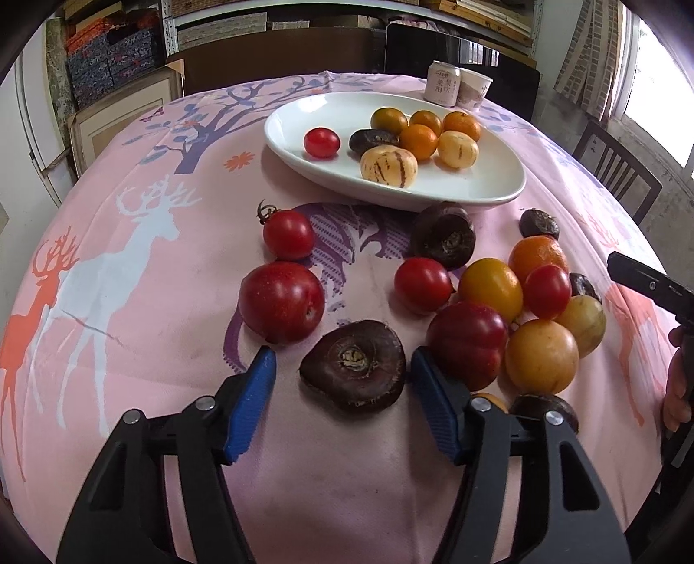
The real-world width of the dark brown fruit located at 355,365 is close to 41 millimetres.
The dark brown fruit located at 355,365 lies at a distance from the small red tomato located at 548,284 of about 103 millimetres.
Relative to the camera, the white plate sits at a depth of 213 millimetres.
